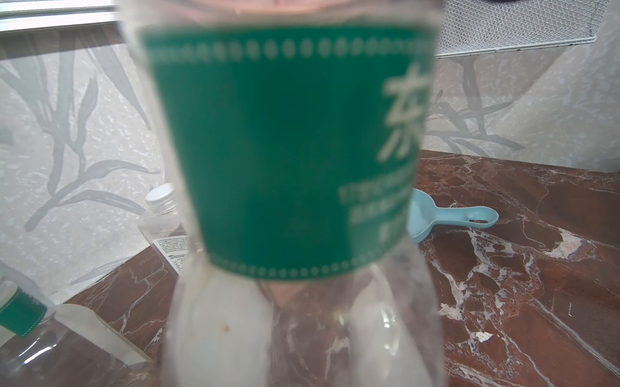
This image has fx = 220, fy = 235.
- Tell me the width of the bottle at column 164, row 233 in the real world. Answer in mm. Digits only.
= 56
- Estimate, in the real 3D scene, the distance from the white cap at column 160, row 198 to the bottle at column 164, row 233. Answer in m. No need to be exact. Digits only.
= 0.05
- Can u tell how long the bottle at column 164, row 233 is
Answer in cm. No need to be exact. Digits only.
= 12
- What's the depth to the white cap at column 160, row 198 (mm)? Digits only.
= 277
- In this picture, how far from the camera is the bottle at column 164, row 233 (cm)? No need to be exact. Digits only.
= 30
